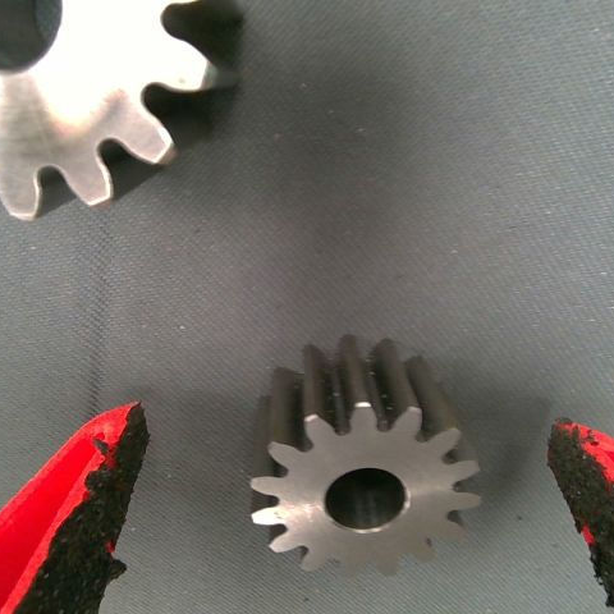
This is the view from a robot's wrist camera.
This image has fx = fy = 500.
If the robot finishes with the smaller gear near column 366, row 422 and moves on to the larger gear near column 19, row 122, is its sideways motion in the image to the left or right? Answer: left
If a detector's box for the smaller gear near column 366, row 422 landed squarely on the larger gear near column 19, row 122, is the box displaced to the right or left of where it belongs? Answer: left
